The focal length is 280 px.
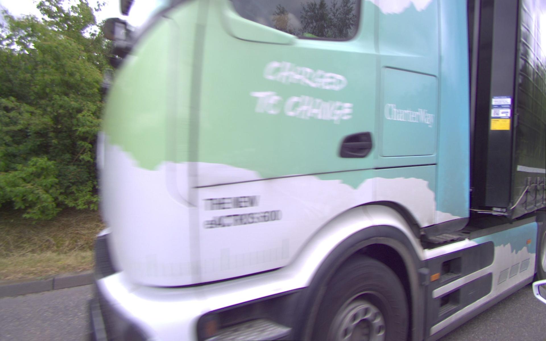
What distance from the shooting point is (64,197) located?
5429mm

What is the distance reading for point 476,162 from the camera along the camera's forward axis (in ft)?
8.49

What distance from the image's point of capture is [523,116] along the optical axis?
3.08 m

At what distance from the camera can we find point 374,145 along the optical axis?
1.76m

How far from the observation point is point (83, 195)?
558cm

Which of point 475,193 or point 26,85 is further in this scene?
point 26,85

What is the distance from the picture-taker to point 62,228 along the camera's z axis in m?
5.28

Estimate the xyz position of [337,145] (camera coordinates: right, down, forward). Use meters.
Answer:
(0.37, -0.15, 1.64)

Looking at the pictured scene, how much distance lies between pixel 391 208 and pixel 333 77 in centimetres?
94

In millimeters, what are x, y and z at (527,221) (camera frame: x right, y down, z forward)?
(3205, 601, 3559)

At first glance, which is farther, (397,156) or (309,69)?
(397,156)

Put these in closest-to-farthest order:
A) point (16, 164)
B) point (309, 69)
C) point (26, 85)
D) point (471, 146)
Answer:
1. point (309, 69)
2. point (471, 146)
3. point (16, 164)
4. point (26, 85)

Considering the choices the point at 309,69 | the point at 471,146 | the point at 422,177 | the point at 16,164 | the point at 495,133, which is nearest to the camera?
the point at 309,69

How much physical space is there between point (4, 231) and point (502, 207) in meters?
7.42

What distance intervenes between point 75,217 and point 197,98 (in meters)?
4.31

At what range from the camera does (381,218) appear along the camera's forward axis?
72.6 inches

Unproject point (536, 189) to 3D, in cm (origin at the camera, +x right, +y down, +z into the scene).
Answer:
(302, 19, 324)

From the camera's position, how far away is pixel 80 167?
19.3ft

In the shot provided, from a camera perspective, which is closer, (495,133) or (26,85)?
(495,133)

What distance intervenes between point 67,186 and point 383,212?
5.91m

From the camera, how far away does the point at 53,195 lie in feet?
16.4

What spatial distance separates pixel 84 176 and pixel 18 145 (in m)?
1.31

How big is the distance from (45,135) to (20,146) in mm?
451
